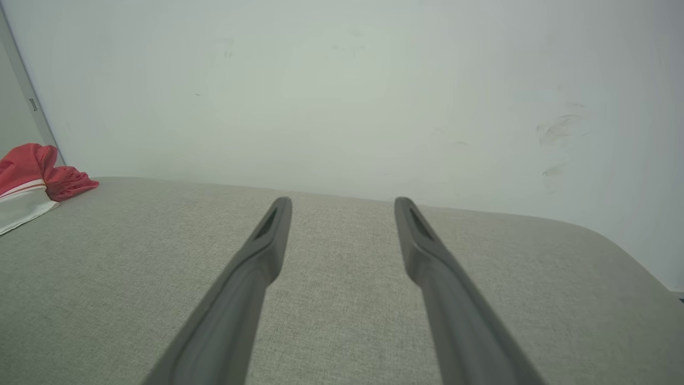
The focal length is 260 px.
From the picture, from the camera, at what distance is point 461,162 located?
0.61 meters

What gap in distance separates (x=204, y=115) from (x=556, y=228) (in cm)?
80.4

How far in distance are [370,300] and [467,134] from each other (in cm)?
46.7

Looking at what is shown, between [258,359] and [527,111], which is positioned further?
[527,111]

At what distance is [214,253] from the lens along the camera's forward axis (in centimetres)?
32.3

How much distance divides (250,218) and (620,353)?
445 millimetres

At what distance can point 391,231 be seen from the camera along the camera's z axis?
1.235 feet

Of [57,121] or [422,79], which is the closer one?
[422,79]

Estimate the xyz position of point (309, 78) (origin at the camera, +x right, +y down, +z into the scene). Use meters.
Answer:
(-0.072, -0.255, 0.595)

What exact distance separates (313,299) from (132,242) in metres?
0.27

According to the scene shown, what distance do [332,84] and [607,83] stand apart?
1.812 ft

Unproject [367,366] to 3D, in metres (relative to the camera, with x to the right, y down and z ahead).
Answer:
(0.021, 0.143, 0.208)

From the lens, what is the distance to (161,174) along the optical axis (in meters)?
0.80

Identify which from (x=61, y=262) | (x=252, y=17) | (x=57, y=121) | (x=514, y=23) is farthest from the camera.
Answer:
(x=57, y=121)

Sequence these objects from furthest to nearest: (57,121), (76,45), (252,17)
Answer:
(57,121)
(76,45)
(252,17)

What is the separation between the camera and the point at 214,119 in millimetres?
688

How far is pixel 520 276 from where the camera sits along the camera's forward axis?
0.30m

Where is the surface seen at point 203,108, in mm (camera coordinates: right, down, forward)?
(-363, -214, 681)

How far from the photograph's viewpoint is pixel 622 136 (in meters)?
0.51

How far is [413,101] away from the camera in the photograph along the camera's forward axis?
572 millimetres

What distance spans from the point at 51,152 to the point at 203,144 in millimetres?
319

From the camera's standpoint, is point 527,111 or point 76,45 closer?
point 527,111

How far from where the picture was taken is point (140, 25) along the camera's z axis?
623 millimetres
